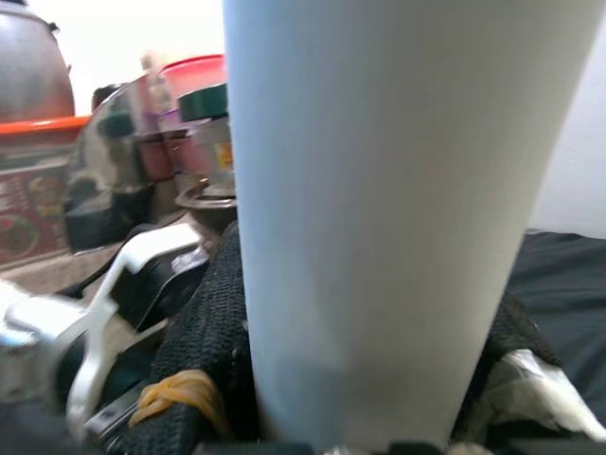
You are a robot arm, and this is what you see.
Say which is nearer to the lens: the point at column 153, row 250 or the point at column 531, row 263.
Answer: The point at column 153, row 250
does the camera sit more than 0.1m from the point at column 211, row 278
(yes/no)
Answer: No
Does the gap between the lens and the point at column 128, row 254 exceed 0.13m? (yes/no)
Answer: Yes
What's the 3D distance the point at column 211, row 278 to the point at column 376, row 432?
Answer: 0.040m
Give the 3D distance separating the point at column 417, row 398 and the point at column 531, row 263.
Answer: 0.483m
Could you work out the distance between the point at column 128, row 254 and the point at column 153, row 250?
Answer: 0.014m
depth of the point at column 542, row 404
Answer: 0.062m
